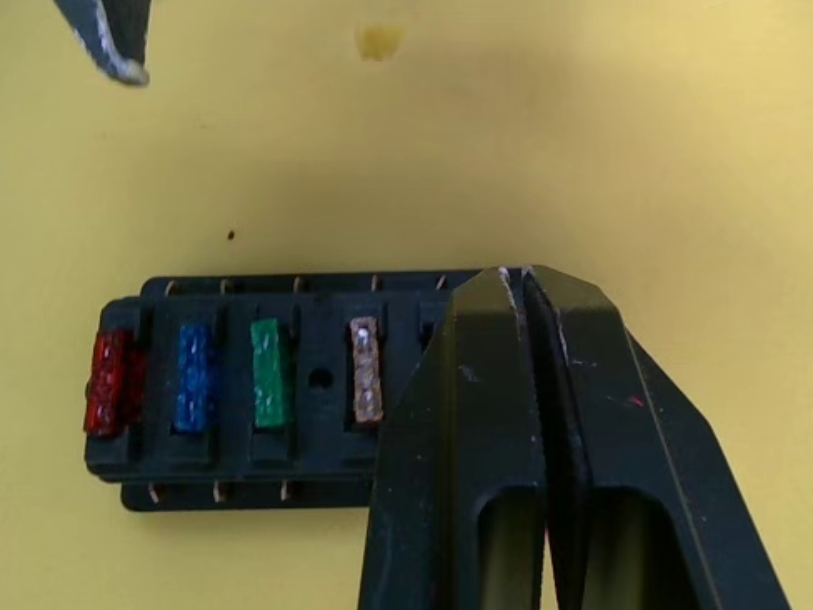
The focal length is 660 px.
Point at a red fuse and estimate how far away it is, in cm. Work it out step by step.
Position in the image: (117, 377)
Opposite edges: (110, 436), (121, 331)
Apparent size = √((121 − 110)² + (436 − 331)²) = 106 px
Actual size ≈ 2.0 cm
Distance = focal length × actual size / apparent size = 660 × 2.0 / 106 = 12.5 cm
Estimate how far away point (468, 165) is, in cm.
17.1
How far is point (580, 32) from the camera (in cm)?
18.0
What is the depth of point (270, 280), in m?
0.154
